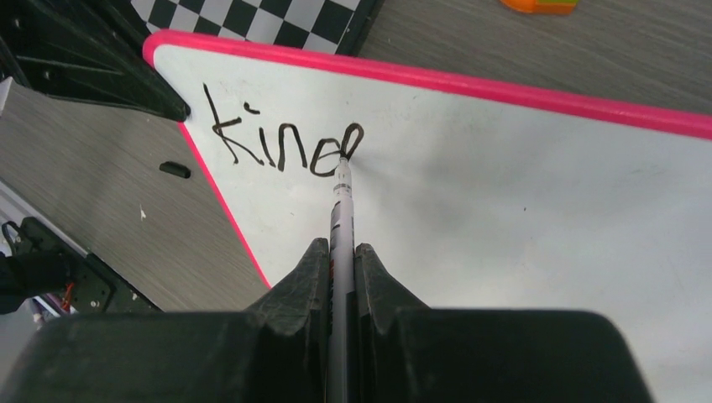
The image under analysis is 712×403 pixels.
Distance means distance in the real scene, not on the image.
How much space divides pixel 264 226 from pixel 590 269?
0.705ft

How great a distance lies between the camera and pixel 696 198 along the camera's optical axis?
132 mm

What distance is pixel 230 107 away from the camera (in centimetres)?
19.3

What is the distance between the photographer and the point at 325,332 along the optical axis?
96 mm

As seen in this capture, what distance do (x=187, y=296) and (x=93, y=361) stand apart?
49.9 cm

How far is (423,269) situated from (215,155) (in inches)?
6.16

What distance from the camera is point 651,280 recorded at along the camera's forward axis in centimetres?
17.0

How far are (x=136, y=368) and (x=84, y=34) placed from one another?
20.4 centimetres

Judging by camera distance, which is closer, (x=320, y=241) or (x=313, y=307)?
(x=313, y=307)

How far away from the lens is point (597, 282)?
18.6cm

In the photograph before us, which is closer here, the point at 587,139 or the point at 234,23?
the point at 587,139

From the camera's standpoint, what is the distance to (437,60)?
0.368 meters

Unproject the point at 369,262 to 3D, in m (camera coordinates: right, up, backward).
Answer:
(0.006, -0.018, -0.117)

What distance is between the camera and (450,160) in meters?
0.162

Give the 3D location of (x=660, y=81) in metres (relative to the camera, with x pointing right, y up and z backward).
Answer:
(0.269, 0.108, -0.313)

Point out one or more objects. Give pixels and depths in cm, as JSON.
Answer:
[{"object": "white marker", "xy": [340, 218], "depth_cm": 14.4}]

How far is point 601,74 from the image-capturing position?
1.068 feet
